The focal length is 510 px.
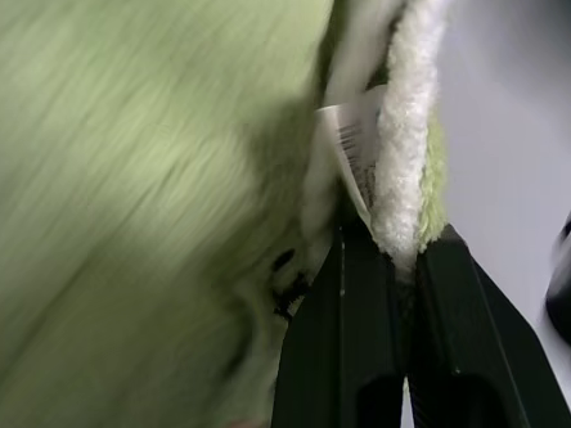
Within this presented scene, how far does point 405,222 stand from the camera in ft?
0.239

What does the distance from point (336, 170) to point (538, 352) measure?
0.039m

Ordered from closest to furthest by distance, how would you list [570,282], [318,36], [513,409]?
1. [513,409]
2. [318,36]
3. [570,282]

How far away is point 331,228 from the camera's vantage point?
87 mm

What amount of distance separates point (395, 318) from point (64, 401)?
53 millimetres

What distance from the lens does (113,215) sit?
0.264ft

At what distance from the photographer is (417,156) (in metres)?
0.072

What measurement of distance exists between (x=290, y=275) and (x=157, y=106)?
0.136ft

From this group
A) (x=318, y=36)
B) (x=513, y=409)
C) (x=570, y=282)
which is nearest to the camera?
(x=513, y=409)

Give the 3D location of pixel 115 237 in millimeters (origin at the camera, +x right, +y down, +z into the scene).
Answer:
(-27, 3, 83)

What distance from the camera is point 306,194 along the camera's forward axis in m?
0.089

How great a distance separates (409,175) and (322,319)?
24mm

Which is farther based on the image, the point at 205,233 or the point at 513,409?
the point at 205,233

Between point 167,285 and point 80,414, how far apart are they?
0.078 feet

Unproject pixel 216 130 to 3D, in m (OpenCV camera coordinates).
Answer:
(-0.011, -0.014, 0.086)

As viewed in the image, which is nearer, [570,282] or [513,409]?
[513,409]

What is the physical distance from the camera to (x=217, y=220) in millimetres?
92

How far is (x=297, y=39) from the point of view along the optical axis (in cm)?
8.5

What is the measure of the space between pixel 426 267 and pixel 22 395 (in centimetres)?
6.2

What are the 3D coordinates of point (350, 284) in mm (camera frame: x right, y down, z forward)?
(9, 10, 71)

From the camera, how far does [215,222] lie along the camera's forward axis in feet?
0.301

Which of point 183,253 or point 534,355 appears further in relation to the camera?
point 183,253

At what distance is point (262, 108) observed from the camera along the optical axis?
89 millimetres
